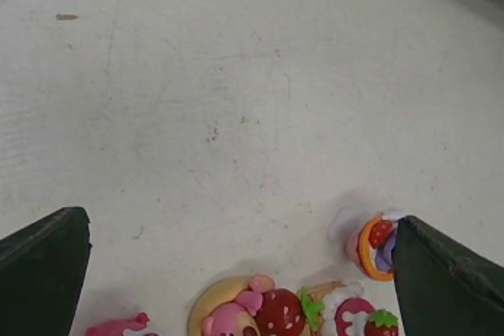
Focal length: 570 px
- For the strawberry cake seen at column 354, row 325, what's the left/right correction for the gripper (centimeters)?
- From here, 6 cm to the right.
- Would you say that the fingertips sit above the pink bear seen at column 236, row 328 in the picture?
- Yes.
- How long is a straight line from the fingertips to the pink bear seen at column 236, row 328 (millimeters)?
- approx 192 mm
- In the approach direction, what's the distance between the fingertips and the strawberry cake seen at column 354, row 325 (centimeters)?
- Approx. 7 cm.
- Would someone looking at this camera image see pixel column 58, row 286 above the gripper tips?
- No.
